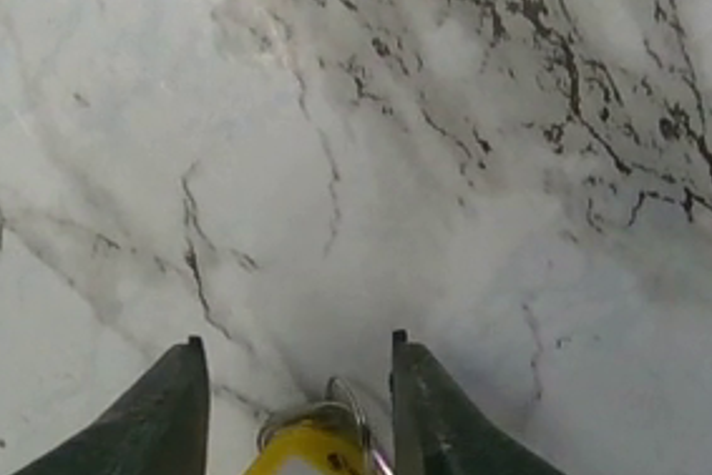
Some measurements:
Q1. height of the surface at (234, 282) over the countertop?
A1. 0.0 centimetres.

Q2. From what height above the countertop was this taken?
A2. 15.1 centimetres.

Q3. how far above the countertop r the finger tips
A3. 1.9 centimetres.

